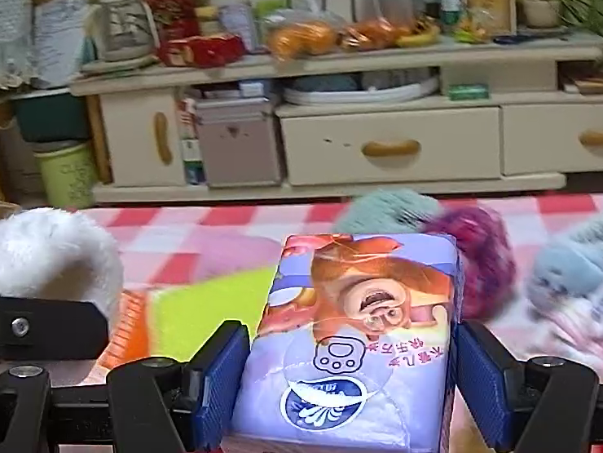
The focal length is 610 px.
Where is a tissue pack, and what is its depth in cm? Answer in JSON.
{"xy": [346, 384], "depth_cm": 11.8}
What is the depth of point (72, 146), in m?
1.672
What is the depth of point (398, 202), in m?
0.435
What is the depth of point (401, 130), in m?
1.436
